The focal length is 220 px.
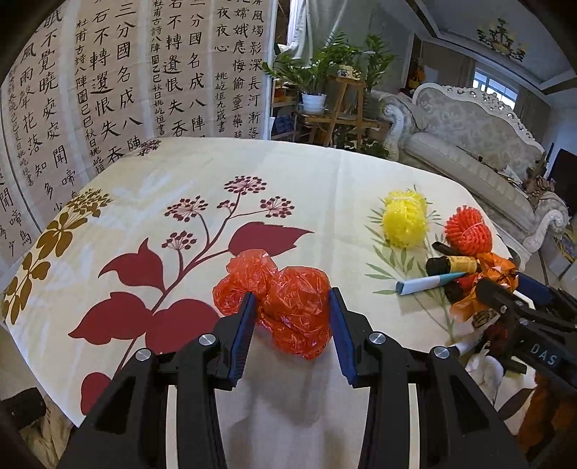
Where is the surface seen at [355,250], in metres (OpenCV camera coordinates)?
(0.066, 0.008, 0.222)

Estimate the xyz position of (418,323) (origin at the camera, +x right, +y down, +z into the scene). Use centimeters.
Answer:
(11.3, 7.2, 16.4)

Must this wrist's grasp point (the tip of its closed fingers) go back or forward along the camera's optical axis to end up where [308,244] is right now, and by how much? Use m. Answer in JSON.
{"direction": "forward", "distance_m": 0.092}

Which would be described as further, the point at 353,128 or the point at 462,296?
the point at 353,128

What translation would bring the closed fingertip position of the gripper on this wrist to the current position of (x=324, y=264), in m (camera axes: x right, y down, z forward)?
(0.031, -0.014, 0.074)

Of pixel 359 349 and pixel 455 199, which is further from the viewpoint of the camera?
pixel 455 199

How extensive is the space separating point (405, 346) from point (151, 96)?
3.359 ft

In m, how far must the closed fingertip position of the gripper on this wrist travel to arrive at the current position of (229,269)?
0.043

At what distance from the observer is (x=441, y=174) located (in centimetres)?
136.3

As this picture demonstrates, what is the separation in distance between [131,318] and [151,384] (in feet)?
0.424

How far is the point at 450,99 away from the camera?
1.425 meters

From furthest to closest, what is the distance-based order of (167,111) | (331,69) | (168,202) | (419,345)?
(331,69), (167,111), (168,202), (419,345)

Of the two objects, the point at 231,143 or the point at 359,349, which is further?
the point at 231,143

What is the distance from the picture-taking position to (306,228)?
0.239 m

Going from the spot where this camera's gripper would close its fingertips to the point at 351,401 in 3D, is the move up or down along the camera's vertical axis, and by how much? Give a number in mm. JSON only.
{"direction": "down", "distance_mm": 74}

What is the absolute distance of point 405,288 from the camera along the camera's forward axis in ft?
0.587

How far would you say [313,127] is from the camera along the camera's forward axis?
1.437m

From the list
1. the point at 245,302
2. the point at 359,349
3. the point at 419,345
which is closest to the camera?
the point at 359,349

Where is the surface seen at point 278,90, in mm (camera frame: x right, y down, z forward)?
(-91, -1056, 1266)

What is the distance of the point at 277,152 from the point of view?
38.8 cm

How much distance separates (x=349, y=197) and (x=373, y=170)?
12.7 cm

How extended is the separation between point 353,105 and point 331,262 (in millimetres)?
1411

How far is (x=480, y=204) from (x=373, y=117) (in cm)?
104.8

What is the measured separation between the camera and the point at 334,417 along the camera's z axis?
110 mm

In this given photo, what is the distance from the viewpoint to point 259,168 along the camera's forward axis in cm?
33.3

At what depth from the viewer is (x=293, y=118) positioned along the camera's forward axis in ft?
4.819

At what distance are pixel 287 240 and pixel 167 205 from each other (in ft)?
0.540
